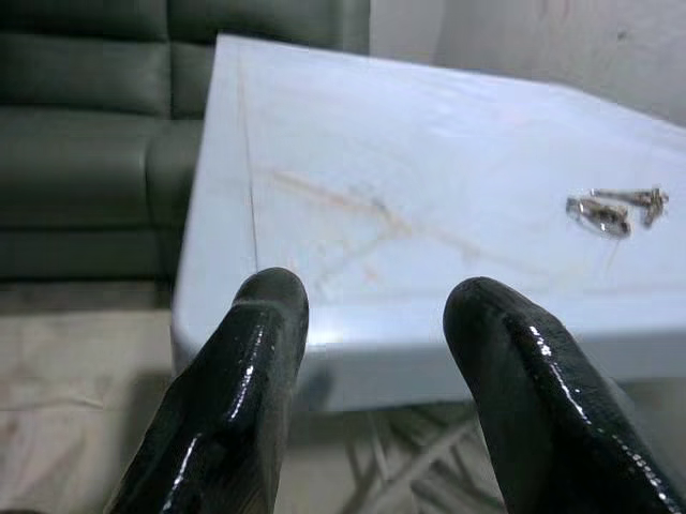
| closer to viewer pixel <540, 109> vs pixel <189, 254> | pixel <189, 254> |
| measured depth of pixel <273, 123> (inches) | 16 |
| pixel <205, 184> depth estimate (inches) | 11 |
